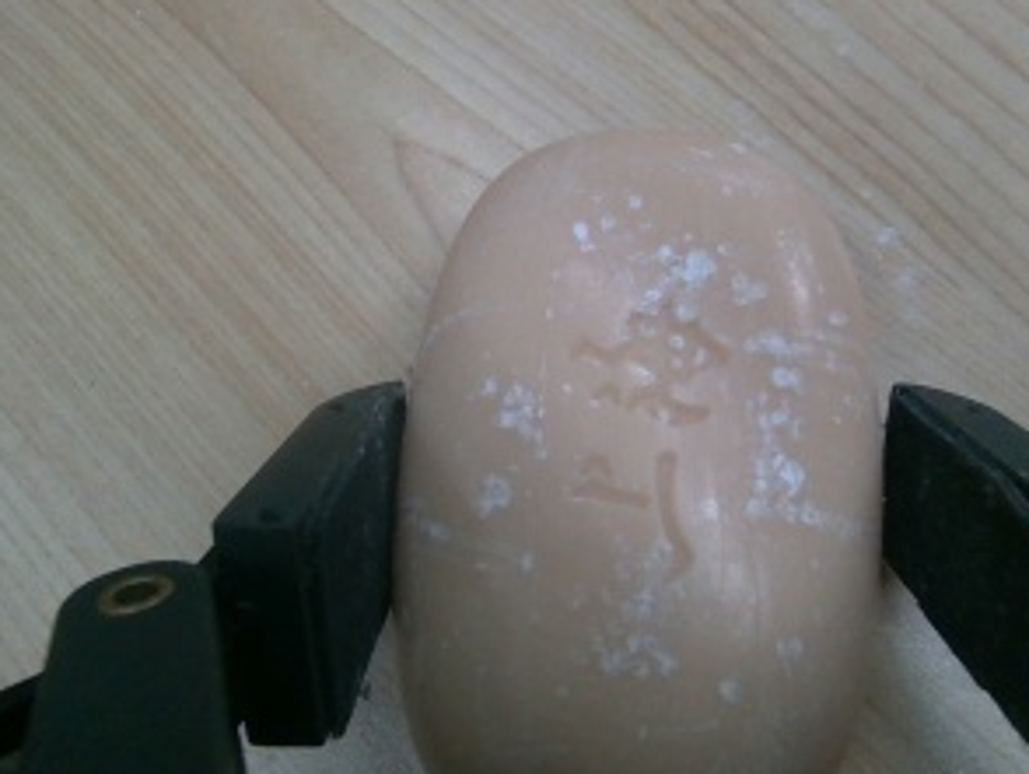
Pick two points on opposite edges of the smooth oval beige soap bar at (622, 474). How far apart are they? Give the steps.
Physical size ≈ 4.8 cm
Edges: (404, 474), (876, 474)
Size in the image = 876 − 404 = 472 px
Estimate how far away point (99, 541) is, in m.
0.108
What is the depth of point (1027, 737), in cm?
6.8
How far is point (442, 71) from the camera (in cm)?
12.9
